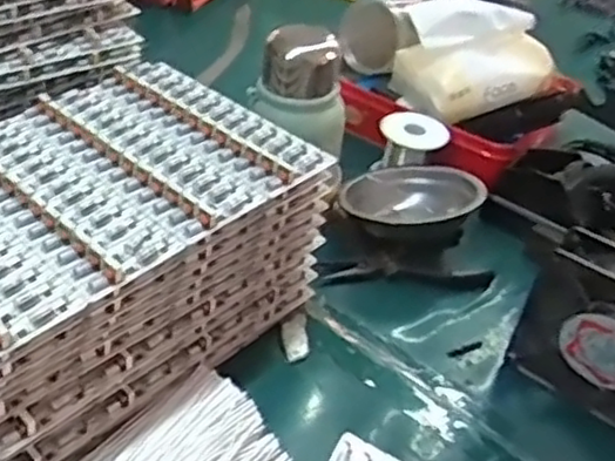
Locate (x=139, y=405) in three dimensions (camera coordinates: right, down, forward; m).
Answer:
(-0.120, 0.122, 0.522)

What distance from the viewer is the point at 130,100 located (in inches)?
22.74

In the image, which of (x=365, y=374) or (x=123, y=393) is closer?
(x=123, y=393)

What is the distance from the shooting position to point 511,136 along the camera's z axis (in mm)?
842

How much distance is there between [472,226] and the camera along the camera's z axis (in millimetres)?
784

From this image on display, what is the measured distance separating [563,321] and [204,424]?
0.27 m

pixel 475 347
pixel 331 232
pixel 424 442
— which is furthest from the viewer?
pixel 331 232

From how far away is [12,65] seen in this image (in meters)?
0.67

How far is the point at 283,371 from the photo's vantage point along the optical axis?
1.948 ft

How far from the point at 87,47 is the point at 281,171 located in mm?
314

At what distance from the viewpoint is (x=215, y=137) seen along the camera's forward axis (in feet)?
1.79

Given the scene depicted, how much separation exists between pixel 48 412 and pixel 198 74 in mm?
712

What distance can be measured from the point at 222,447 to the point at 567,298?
0.880 feet

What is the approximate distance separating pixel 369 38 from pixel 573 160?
26.2cm

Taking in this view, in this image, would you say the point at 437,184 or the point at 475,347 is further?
the point at 437,184

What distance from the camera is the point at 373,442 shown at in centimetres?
56.0

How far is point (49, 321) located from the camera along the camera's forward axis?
39.8 cm

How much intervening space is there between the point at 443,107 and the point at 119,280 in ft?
1.54

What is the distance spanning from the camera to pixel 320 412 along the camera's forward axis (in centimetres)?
56.7

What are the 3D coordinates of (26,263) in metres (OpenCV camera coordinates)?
(-0.165, 0.020, 0.424)

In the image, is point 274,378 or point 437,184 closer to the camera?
point 274,378

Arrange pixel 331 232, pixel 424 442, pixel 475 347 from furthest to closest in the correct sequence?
1. pixel 331 232
2. pixel 475 347
3. pixel 424 442

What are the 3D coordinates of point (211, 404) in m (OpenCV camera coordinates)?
(-0.071, 0.122, 0.537)
